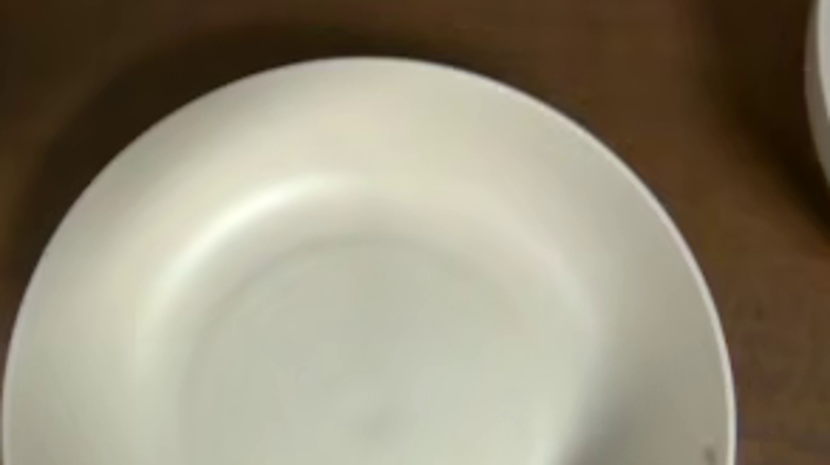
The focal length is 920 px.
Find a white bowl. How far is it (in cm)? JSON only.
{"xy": [369, 381], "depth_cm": 30.2}
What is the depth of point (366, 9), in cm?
31.9
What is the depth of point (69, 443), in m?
0.28
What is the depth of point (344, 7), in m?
0.32
